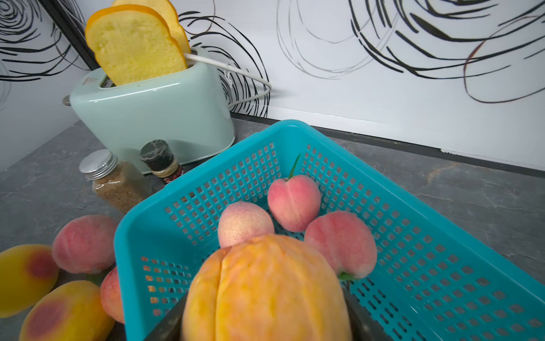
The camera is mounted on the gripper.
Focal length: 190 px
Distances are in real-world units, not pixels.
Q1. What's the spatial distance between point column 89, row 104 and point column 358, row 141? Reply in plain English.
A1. I'd say 47.5 centimeters.

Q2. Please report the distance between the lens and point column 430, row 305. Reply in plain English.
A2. I'd estimate 19.9 centimeters.

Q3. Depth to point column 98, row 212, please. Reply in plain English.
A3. 35.3 centimeters from the camera.

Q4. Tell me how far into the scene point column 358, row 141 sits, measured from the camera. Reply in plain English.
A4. It's about 40.4 centimeters away.

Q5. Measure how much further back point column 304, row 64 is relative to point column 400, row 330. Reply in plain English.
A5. Roughly 19.0 centimeters farther from the camera.

